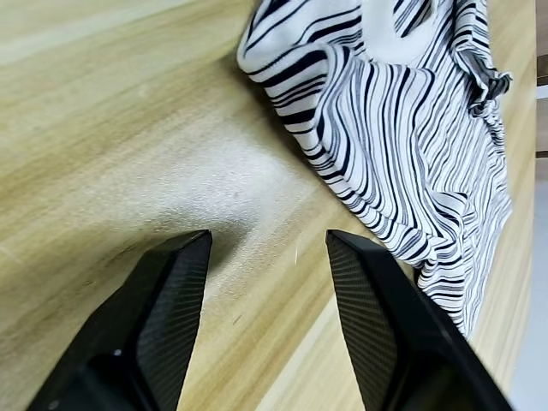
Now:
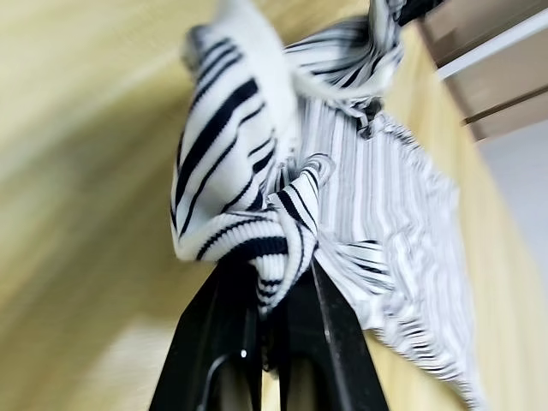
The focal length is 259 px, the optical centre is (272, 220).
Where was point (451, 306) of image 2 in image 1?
[473, 306]
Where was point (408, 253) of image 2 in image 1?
[462, 241]
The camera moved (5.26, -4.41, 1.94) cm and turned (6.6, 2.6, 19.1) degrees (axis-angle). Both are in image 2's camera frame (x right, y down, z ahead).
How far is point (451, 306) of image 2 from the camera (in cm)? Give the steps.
Match in image 1: (473, 306)
Lens distortion: small
Without the rotation = (473, 306) rotated by (-6.6, -2.6, -19.1) degrees = (482, 266)
Disparity in y = 266 - 306 = -40 px
Pixels from centre = 266 - 220 = 46 px
Depth = (focal length × move down - pixels from centre × move ahead) / disparity = (259 × (-4.41) - 46 × 1.94) / (-40) = (-1142.19 - 89.24) / (-40) = -1231.43 / (-40) = 30.8 cm
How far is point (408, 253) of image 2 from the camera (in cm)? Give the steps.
Match in image 1: (462, 241)
Lens distortion: small
Without the rotation = (462, 241) rotated by (-6.6, -2.6, -19.1) degrees = (446, 210)
Disparity in y = 210 - 253 = -43 px
Pixels from centre = 210 - 220 = -10 px
Depth = (focal length × move down - pixels from centre × move ahead) / disparity = (259 × (-4.41) - (-10) × 1.94) / (-43) = (-1142.19 - (-19.4)) / (-43) = -1122.79 / (-43) = 26.1 cm
